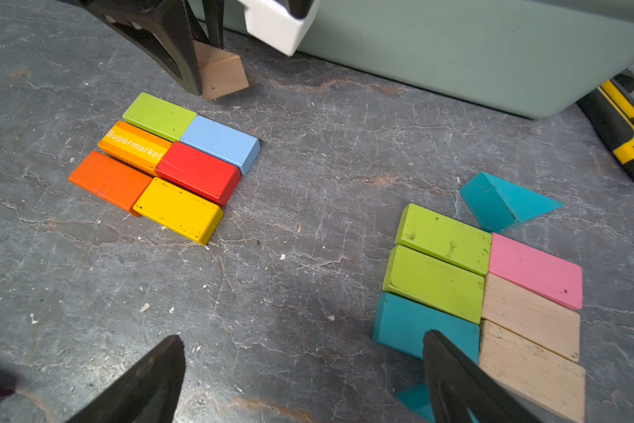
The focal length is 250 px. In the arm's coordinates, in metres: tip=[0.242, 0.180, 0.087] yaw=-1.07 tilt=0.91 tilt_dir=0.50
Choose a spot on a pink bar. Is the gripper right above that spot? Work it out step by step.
Pink bar: at (535, 269)
Going straight down, the gripper lands at: (302, 350)
Error right in the picture: about 0.159 m
Error up in the picture: about 0.049 m
Picture right, in the arm's axes = (cos(yaw), sin(yaw)) = (cos(-1.07), sin(-1.07)) = (0.480, -0.877)
Picture up, in the arm's axes = (-sin(yaw), cos(yaw)) = (0.877, 0.480)
Move = error right * picture right + error up * picture up = 0.159 * (0.480, -0.877) + 0.049 * (0.877, 0.480) = (0.119, -0.116) m
New position = tip + move = (0.242, 0.180) + (0.119, -0.116) = (0.361, 0.064) m
Length of the move = sqrt(0.119^2 + (-0.116)^2) = 0.166 m
Lined up (within 0.02 m)? 0.166 >= 0.02, so no
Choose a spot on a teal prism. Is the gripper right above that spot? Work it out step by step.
Teal prism: at (505, 204)
Going straight down, the gripper lands at: (302, 350)
Error right in the picture: about 0.140 m
Error up in the picture: about 0.087 m
Picture right, in the arm's axes = (cos(yaw), sin(yaw)) = (cos(-1.07), sin(-1.07)) = (0.480, -0.877)
Picture up, in the arm's axes = (-sin(yaw), cos(yaw)) = (0.877, 0.480)
Move = error right * picture right + error up * picture up = 0.140 * (0.480, -0.877) + 0.087 * (0.877, 0.480) = (0.143, -0.081) m
New position = tip + move = (0.242, 0.180) + (0.143, -0.081) = (0.385, 0.099) m
Length of the move = sqrt(0.143^2 + (-0.081)^2) = 0.164 m
Lined up (within 0.02 m)? 0.164 >= 0.02, so no
